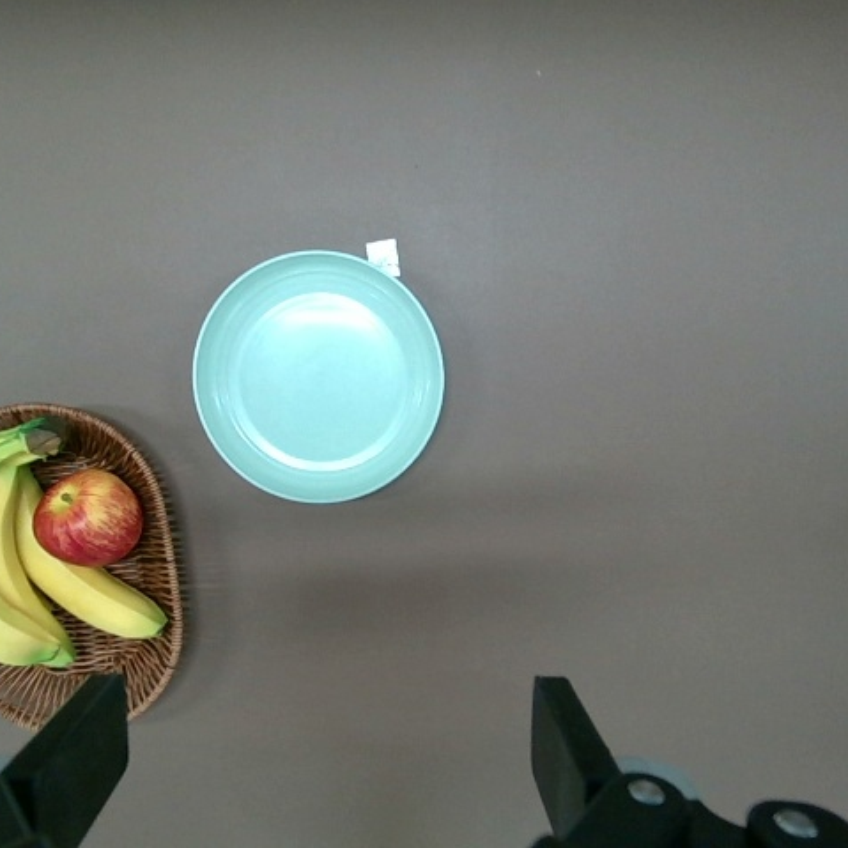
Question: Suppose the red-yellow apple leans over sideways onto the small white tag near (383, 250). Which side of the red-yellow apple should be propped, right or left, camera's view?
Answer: right

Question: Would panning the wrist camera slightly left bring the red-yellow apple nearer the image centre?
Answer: yes

